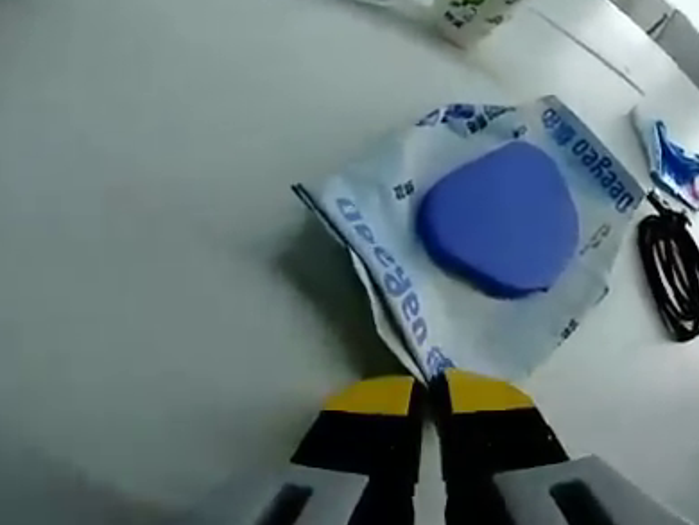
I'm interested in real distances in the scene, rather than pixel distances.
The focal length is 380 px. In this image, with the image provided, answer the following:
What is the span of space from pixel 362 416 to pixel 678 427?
237mm

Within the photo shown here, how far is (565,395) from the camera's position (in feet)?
0.502

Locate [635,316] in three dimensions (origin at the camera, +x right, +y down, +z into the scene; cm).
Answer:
(17.7, 4.2, 18.9)

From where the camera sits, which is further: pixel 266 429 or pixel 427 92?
pixel 427 92

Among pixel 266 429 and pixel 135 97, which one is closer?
pixel 266 429

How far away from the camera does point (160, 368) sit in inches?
4.44

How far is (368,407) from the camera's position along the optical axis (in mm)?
93

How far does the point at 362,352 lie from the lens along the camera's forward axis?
0.136m

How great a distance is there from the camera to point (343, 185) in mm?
137

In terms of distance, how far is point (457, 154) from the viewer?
160mm

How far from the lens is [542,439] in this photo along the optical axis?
0.070m

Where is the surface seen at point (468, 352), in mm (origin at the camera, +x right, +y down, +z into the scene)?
(43, 35, 136)

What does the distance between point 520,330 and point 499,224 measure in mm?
46

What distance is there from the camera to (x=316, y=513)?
57 millimetres

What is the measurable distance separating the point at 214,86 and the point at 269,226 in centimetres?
7.7

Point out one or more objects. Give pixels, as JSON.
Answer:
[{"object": "cable", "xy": [676, 280]}, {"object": "white round table", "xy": [79, 192]}]

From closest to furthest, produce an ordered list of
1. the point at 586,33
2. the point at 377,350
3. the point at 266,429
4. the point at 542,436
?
1. the point at 542,436
2. the point at 266,429
3. the point at 377,350
4. the point at 586,33

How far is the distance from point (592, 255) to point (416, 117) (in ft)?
0.393
